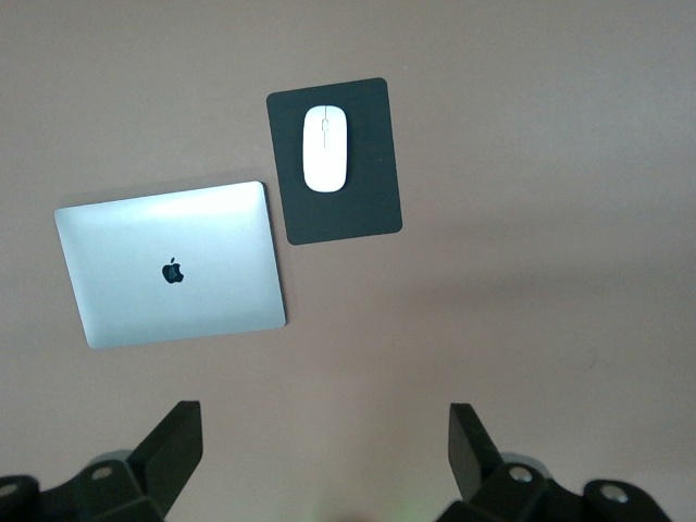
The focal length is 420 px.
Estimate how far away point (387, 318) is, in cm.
62.2
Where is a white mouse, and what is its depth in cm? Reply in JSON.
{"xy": [324, 140], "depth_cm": 55.3}
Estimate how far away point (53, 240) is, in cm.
61.0
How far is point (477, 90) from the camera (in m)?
0.561
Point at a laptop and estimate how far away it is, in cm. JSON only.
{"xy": [177, 265], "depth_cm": 60.5}
